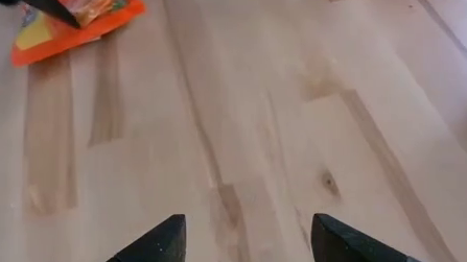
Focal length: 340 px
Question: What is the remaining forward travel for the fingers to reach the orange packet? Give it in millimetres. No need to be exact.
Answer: around 226mm

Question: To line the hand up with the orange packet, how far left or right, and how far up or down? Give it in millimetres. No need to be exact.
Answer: 114mm to the left, 88mm up

